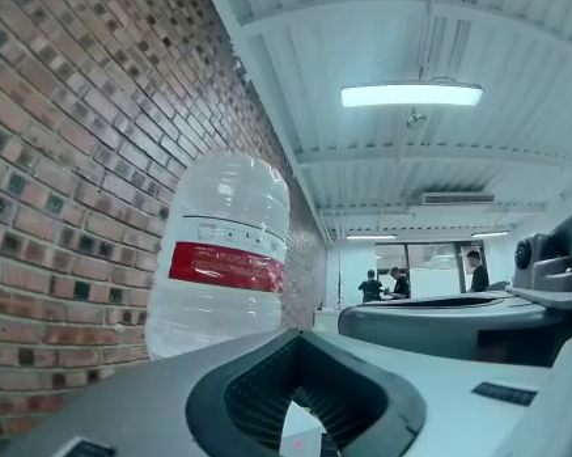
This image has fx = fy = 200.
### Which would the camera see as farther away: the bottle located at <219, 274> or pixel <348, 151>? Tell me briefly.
Pixel <348, 151> is the more distant one.

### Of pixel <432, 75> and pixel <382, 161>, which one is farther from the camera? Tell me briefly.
My answer is pixel <382, 161>.

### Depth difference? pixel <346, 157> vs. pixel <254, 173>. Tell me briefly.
That's about 2.02 meters.

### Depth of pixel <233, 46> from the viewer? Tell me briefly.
The depth is 0.98 meters.

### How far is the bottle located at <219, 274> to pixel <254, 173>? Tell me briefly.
roughly 0.18 meters

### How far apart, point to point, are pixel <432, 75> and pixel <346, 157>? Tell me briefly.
Roughly 1.35 meters.

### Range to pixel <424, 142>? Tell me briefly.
Depth: 2.02 meters.

